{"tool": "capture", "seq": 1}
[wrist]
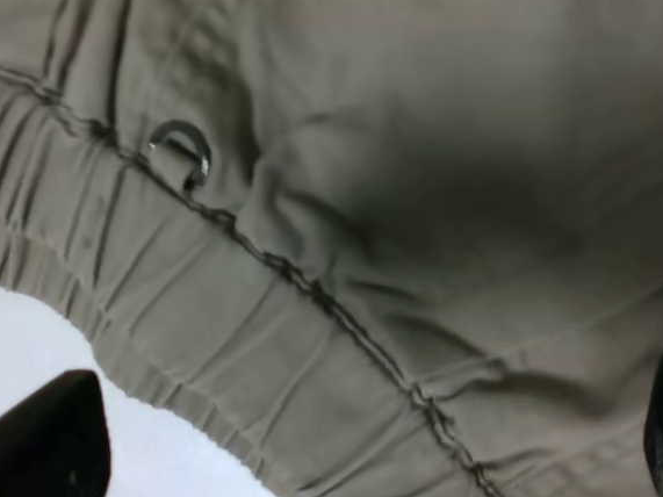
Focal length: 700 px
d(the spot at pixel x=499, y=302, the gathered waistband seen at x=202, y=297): 7.6 cm
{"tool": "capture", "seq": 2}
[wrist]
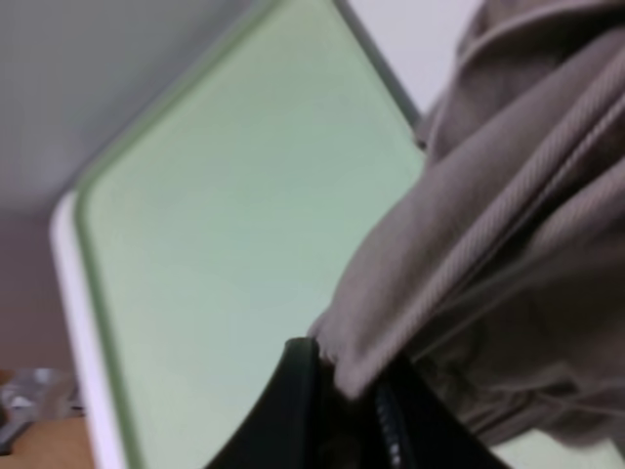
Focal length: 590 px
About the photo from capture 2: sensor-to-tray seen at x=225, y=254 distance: 38.0 cm
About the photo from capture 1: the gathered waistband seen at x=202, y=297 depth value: 18.6 cm
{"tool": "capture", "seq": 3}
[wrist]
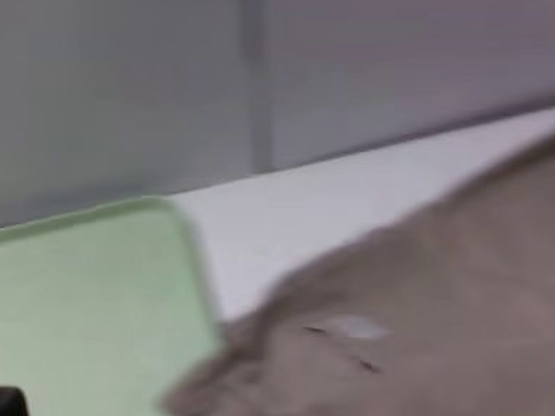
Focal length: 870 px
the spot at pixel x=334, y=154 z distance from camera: 73.7 cm
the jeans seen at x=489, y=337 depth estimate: 57.5 cm
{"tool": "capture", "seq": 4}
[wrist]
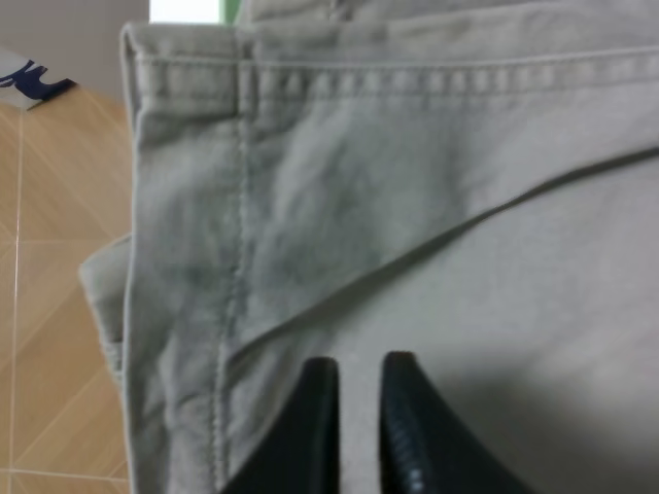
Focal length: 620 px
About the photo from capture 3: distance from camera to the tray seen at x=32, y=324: 63.3 cm
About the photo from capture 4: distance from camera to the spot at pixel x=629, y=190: 17.0 cm
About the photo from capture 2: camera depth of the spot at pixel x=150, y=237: 42.7 cm
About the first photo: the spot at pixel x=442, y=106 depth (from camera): 17.5 cm
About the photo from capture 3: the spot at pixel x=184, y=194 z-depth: 73.0 cm
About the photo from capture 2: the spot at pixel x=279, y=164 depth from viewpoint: 37.3 cm
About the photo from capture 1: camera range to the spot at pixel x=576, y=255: 16.8 cm
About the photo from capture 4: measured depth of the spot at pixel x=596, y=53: 16.9 cm
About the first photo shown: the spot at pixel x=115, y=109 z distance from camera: 18.9 cm
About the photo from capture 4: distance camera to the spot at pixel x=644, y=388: 16.4 cm
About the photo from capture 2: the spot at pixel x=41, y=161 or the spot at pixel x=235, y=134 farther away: the spot at pixel x=41, y=161
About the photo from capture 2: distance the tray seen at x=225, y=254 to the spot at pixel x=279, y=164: 6.7 cm
